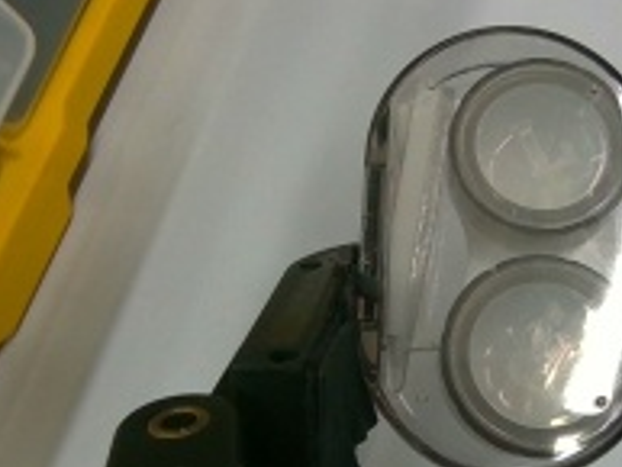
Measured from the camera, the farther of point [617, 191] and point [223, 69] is point [223, 69].
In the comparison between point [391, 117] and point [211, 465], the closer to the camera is point [211, 465].
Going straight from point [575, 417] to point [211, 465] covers 45 mm.
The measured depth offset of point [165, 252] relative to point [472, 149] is 168 mm.
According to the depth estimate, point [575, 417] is 81 mm from the camera.
